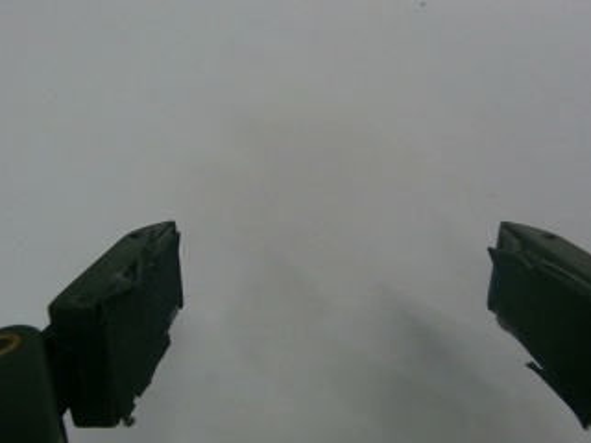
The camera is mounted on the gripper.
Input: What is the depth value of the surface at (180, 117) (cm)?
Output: 16.2 cm.
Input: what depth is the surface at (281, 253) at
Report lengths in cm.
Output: 13.6 cm.
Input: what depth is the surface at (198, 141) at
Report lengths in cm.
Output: 15.7 cm.
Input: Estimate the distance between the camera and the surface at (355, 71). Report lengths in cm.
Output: 17.9 cm.
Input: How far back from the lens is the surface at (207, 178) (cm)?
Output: 14.9 cm.
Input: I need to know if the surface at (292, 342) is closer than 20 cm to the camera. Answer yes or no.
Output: Yes.
